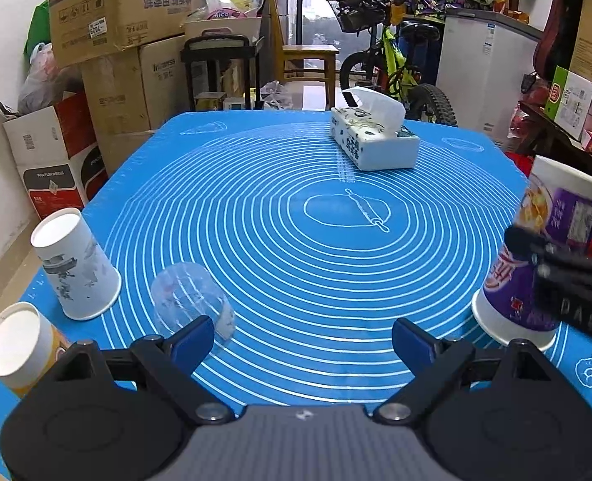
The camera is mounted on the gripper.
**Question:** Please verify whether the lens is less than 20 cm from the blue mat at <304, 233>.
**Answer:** No.

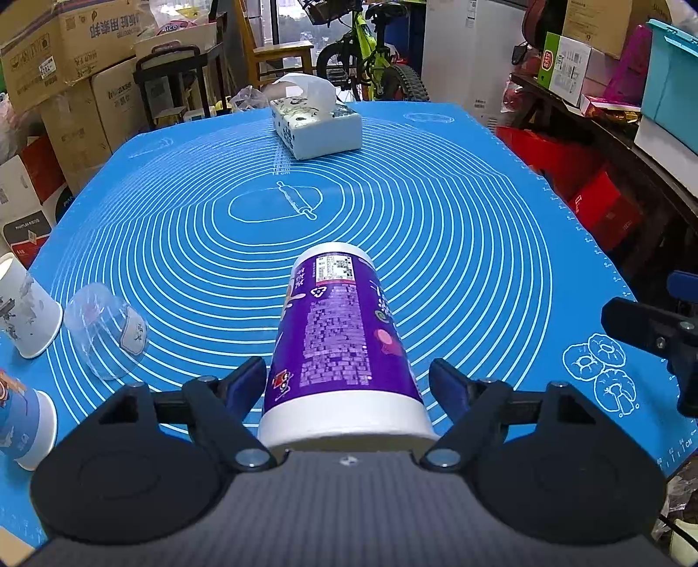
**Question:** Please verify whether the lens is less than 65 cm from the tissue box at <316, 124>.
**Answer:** Yes.

